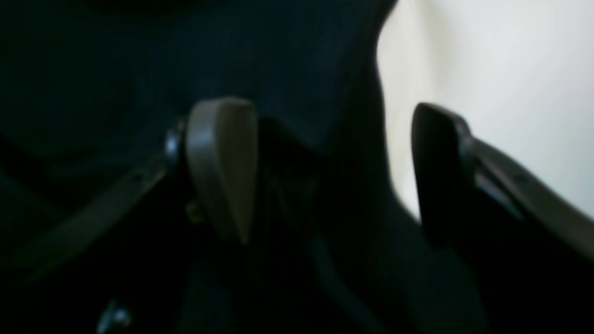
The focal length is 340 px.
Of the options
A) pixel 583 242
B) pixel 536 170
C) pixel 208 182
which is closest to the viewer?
pixel 583 242

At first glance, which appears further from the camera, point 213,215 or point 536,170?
point 536,170

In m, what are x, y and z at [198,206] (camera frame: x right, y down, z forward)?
(-0.024, 0.010, 0.088)

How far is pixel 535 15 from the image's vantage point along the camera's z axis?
0.166 meters

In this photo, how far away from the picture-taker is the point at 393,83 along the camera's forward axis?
0.147 metres

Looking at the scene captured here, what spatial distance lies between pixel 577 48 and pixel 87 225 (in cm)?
22.4

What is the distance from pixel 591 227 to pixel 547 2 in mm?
171

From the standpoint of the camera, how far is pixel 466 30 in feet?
0.529

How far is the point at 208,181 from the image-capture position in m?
0.084

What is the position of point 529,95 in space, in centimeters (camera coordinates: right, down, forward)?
(11.6, -3.6, 15.8)

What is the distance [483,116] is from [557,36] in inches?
2.65

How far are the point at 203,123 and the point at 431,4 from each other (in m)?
0.139

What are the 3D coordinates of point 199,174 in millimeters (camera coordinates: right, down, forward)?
(-22, 2, 83)

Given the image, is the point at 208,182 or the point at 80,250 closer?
the point at 80,250

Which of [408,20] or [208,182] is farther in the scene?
[408,20]

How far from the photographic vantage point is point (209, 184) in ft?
0.276

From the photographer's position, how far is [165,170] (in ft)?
0.264

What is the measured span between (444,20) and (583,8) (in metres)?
0.086

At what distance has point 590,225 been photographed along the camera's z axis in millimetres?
57

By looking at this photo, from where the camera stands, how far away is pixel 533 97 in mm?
158

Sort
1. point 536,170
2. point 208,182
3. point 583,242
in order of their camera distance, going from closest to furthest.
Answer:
point 583,242
point 208,182
point 536,170

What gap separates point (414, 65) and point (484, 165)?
9.5 cm

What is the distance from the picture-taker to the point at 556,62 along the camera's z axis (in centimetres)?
16.2
